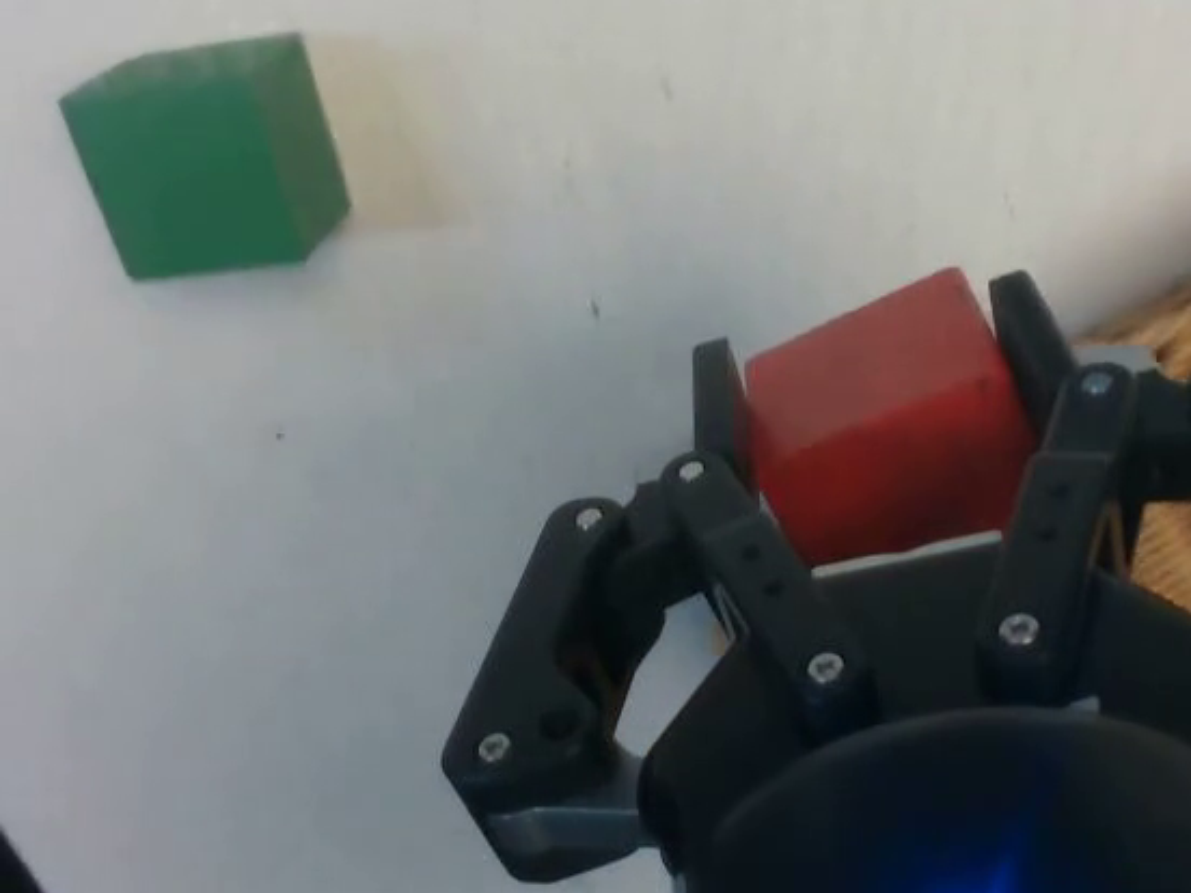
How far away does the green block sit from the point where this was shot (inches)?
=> 13.0 in
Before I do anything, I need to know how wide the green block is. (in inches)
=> 2.6 in
